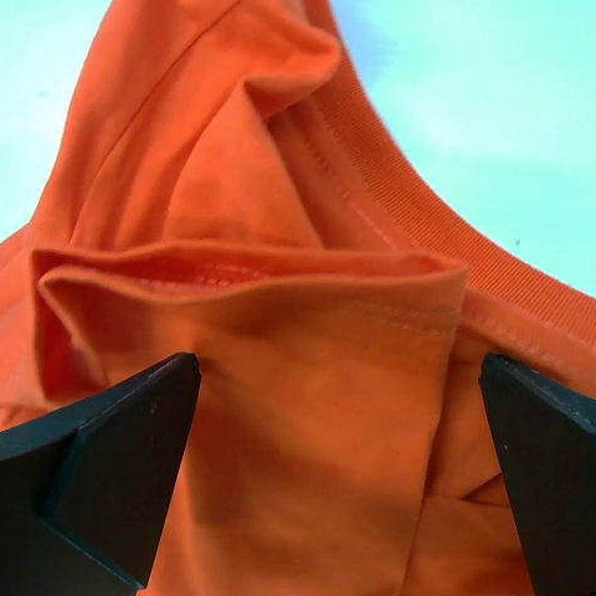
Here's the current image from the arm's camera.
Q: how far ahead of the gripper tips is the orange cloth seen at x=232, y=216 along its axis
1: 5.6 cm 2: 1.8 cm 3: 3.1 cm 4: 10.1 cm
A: 3
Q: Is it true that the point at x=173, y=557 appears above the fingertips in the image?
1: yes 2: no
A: 2
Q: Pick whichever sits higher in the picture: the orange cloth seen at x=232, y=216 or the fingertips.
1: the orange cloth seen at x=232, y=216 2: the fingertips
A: 1
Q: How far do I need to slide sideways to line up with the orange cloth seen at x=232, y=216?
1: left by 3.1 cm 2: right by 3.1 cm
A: 1
